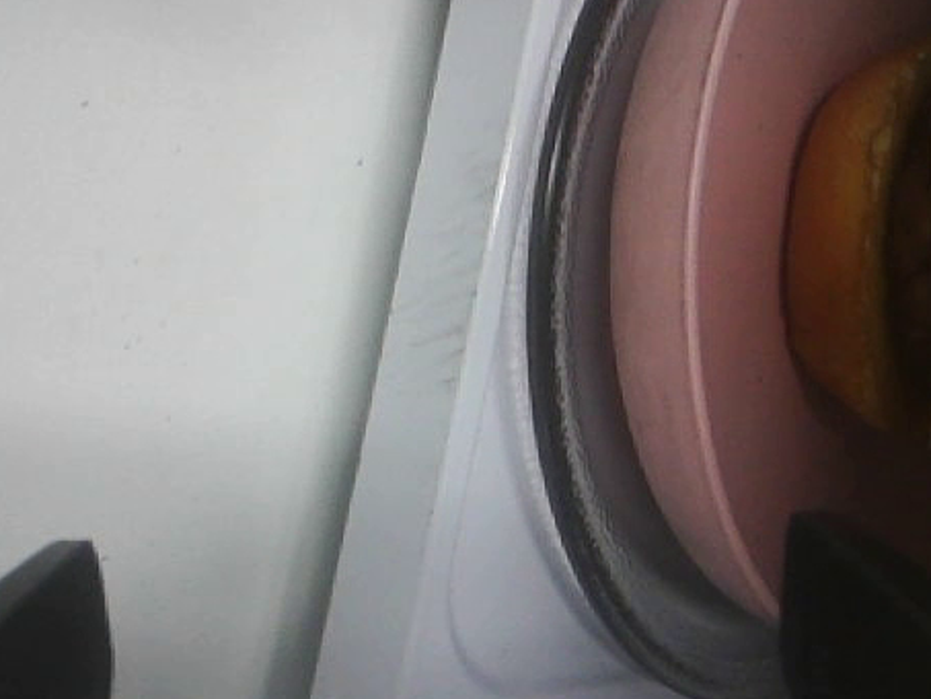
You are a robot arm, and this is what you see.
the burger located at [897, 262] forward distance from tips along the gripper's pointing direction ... 0.13 metres
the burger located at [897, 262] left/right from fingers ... 0.11 metres right
